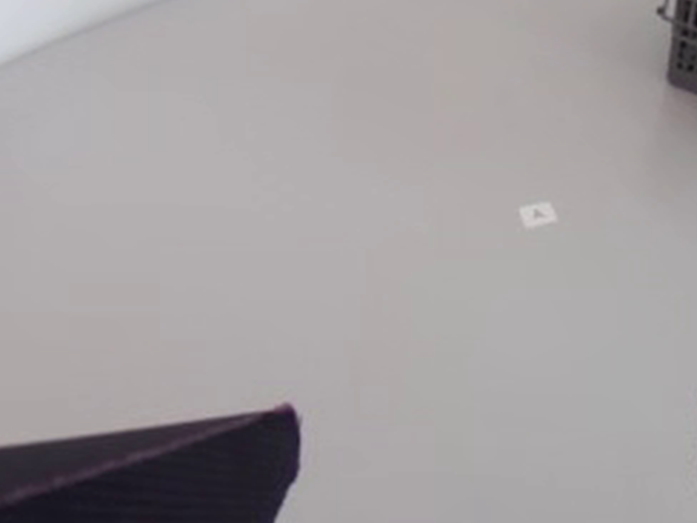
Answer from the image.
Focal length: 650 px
* **the surface at [575, 58] depth (cm):** 41.2
* **range to the surface at [21, 244] (cm):** 43.2
* **shallower of the surface at [104, 204] and the surface at [672, 335]:** surface at [672, 335]
* **direct distance the surface at [575, 58]–the surface at [672, 335] (cm):** 22.2
* **the surface at [507, 361] depth estimate (cm):** 29.5
